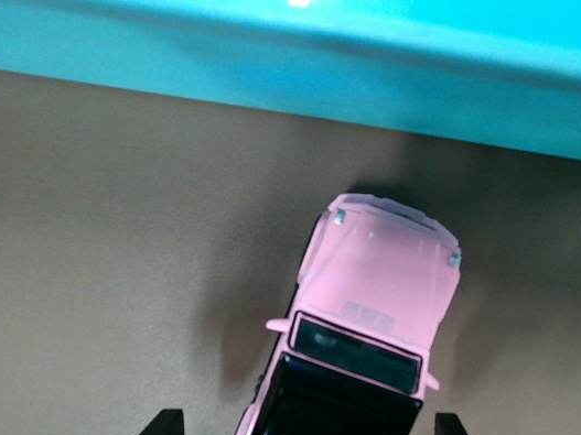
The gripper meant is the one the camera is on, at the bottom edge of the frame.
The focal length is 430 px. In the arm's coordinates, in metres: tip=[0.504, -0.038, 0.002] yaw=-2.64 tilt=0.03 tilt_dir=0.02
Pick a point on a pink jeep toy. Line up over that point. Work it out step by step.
Pink jeep toy: pixel (324, 426)
Where the gripper would land: (312, 421)
Error right in the picture ≈ 0.007 m
Error up in the picture ≈ 0.018 m
Picture right, in the arm's axes = (cos(yaw), sin(yaw)) = (cos(-2.64), sin(-2.64)) = (-0.877, -0.481)
Picture up, in the arm's axes = (-sin(yaw), cos(yaw)) = (0.481, -0.877)
Move = error right × picture right + error up × picture up = 0.007 × (-0.877, -0.481) + 0.018 × (0.481, -0.877) = (0.003, -0.019) m
Target = tip + move = (0.504, -0.038) + (0.003, -0.019) = (0.507, -0.057) m
Distance to move = √(0.003² + (-0.019)²) = 0.019 m
Lined up already (within 0.02 m)? 0.019 < 0.02, so yes
